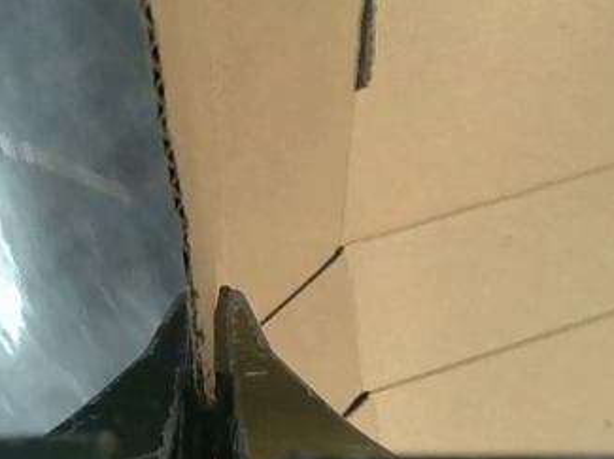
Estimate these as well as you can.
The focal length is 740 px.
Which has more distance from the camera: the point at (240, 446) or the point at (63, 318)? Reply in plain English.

The point at (63, 318) is the farther one.

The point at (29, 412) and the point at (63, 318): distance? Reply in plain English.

Around 37 millimetres.

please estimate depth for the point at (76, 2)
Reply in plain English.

Somewhere near 212 millimetres.

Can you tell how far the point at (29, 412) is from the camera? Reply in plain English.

Close to 246 millimetres.

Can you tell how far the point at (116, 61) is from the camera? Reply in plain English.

221 millimetres or so.

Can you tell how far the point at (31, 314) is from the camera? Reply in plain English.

It's 236 millimetres away.

